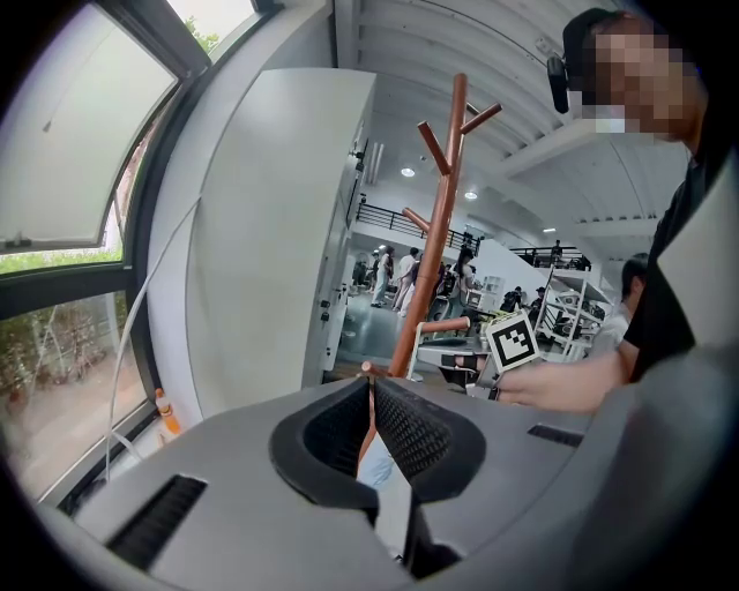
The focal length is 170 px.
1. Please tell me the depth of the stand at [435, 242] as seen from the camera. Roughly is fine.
11 inches
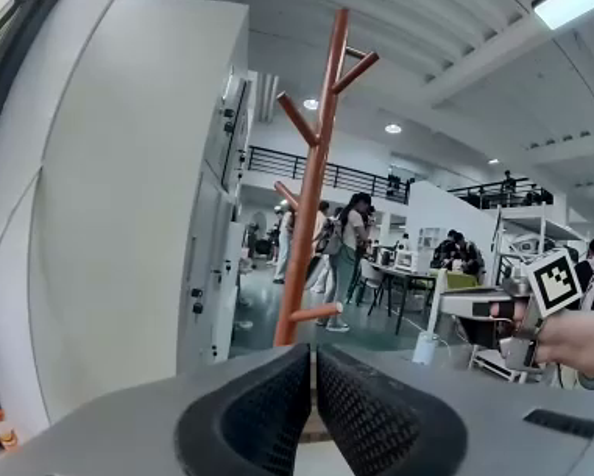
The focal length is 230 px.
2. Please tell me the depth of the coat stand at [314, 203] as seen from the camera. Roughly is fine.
15 inches
